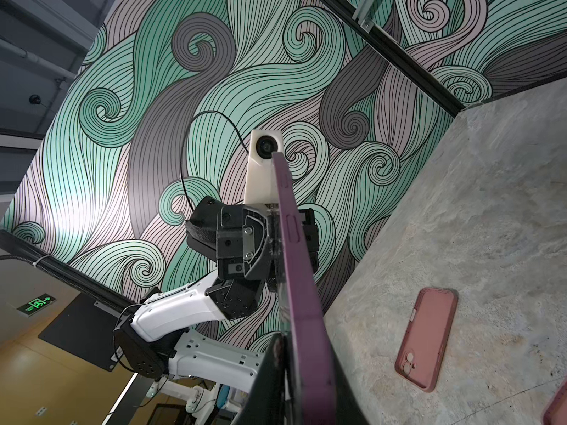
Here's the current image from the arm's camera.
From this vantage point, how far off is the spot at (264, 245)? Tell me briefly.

Approximately 17.8 cm.

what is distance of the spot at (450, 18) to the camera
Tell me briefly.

50.3 cm from the camera.

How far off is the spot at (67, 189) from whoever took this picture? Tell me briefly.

71.7 cm.

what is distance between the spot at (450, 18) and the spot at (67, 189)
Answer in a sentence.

I get 106.0 cm.

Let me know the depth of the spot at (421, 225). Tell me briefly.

Close to 55.3 cm.

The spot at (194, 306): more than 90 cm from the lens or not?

No.

